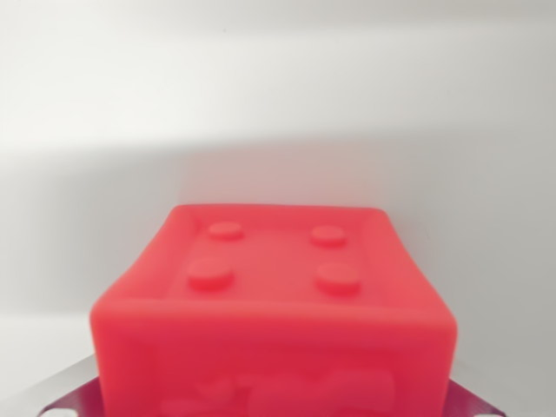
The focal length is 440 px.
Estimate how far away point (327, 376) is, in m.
0.068
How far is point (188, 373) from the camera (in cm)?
6.8
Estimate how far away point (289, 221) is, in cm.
10.0
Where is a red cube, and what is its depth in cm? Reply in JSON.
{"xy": [254, 310], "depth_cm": 6.6}
